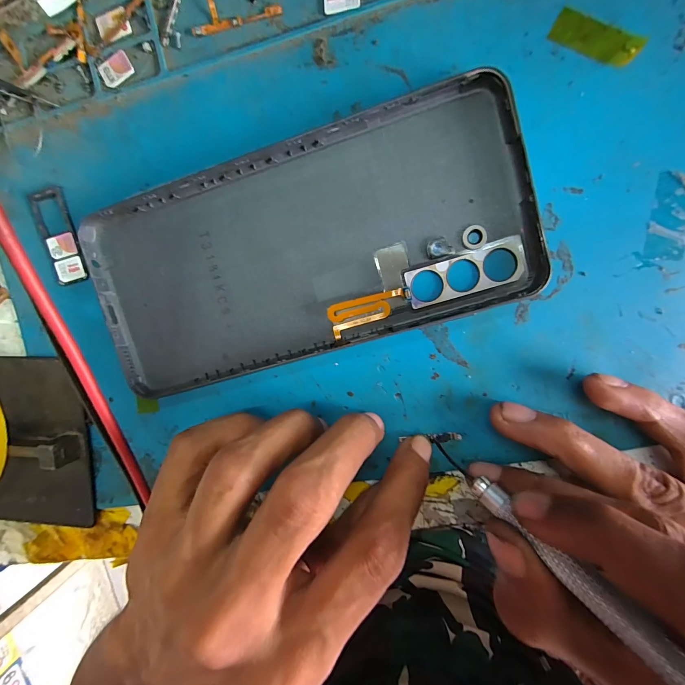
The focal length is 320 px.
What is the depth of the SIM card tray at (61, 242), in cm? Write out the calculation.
Opposite edges: (42, 189), (74, 283)
Physical size ≈ 4.1 cm
Size in the image = √((74 - 42)² + (283 - 189)²) = 99 px
Distance from the camera = focal length · physical size / size in the image = 320 · 4.1 / 99 = 13.3 cm
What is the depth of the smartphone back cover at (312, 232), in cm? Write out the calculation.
Opposite edges: (104, 315), (528, 175)
Physical size ≈ 16.7 cm
Size in the image = √((528 - 104)² + (315 - 175)²) = 447 px
Distance from the camera = focal length · physical size / size in the image = 320 · 16.7 / 447 = 12.0 cm
